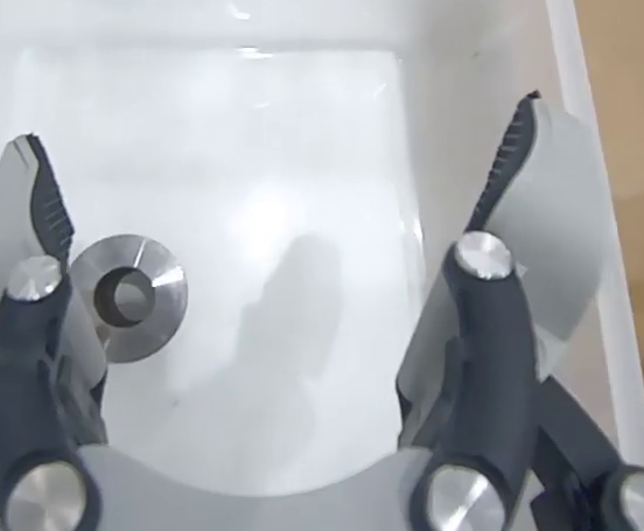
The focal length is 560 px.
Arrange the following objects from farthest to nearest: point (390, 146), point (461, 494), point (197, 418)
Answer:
1. point (390, 146)
2. point (197, 418)
3. point (461, 494)

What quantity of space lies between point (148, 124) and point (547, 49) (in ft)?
0.511

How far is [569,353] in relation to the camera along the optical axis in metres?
0.166

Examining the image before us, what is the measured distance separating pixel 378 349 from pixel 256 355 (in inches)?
1.95

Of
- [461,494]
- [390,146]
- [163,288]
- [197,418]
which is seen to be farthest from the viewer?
[390,146]

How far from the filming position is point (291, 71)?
9.38 inches

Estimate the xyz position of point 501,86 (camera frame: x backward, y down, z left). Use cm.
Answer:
(-18.4, -5.9, -6.0)

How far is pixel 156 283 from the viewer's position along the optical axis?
0.573 feet

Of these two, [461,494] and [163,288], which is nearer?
[461,494]

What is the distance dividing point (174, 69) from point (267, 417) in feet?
0.480

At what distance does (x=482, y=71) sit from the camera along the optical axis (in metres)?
0.194

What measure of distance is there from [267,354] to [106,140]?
0.355 ft

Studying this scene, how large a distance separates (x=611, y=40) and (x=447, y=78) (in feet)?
0.376

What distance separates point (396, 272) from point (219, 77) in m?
0.113

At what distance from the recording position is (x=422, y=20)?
22.4cm

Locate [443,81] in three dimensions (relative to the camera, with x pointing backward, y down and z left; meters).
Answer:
(-0.221, -0.073, -0.049)

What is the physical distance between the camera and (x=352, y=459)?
23.7cm

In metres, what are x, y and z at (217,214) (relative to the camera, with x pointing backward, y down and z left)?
(-0.230, -0.020, 0.045)

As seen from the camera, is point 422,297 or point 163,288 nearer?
point 163,288

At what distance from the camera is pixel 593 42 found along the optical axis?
267 millimetres

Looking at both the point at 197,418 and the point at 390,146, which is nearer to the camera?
the point at 197,418

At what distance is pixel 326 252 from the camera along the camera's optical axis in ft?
0.783

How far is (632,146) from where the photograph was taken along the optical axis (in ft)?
0.877
